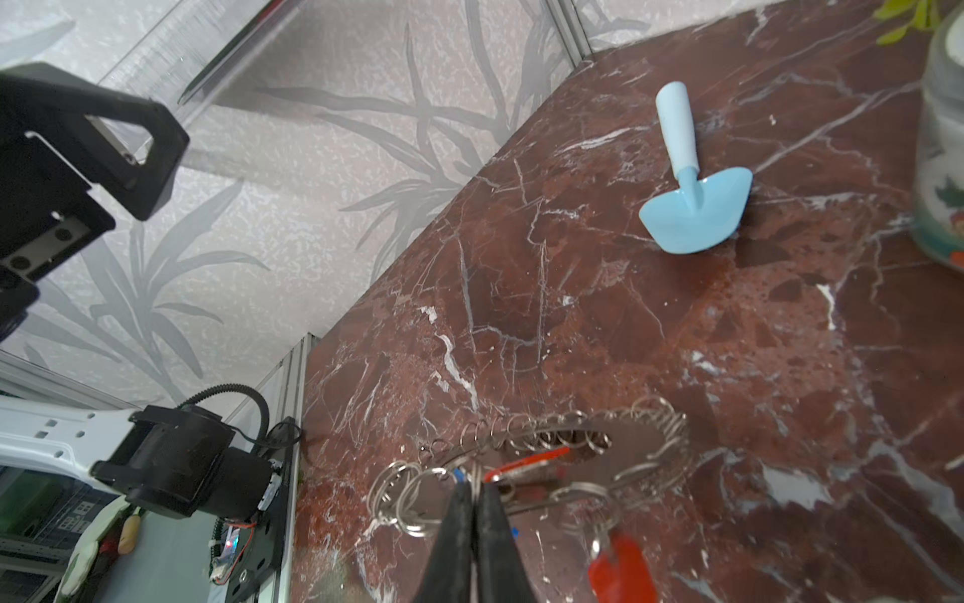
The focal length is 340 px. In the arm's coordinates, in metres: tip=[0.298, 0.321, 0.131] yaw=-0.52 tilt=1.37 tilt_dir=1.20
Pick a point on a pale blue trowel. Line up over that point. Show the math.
Pale blue trowel: pixel (691, 218)
Spot straight below the gripper: (624, 589)
Error right in the image: about 0.124 m
Error up in the image: about 0.191 m
Image right, in the arm's axes = (cos(yaw), sin(yaw)) = (cos(-0.52), sin(-0.52)) = (0.868, -0.497)
Image up, in the arm's axes = (-sin(yaw), cos(yaw)) = (0.497, 0.868)
Move = error right * image right + error up * image up = 0.124 * (0.868, -0.497) + 0.191 * (0.497, 0.868) = (0.203, 0.104) m
Goal = tip + move = (0.298, 0.321) + (0.203, 0.104) = (0.501, 0.425) m
Length of the move = sqrt(0.203^2 + 0.104^2) = 0.228 m
Already lined up (within 0.02 m)? 0.228 >= 0.02, so no
